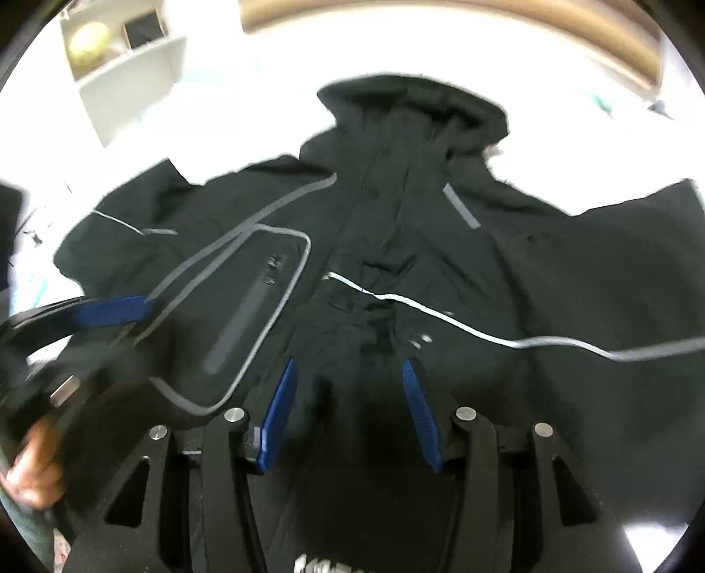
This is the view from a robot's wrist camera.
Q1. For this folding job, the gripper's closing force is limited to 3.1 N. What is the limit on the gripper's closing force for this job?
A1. The gripper's closing force is limited to 3.1 N.

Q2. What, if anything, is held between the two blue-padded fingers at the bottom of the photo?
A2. Nothing is gripped between the two fingers, which are open over the jacket.

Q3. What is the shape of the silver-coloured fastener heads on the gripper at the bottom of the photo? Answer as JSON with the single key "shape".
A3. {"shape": "round"}

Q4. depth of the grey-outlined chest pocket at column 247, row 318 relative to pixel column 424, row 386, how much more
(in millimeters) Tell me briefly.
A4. It's 118 millimetres deeper.

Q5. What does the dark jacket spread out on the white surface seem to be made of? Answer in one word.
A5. Fabric

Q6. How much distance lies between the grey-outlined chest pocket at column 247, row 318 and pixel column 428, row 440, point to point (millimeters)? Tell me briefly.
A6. Close to 177 millimetres.

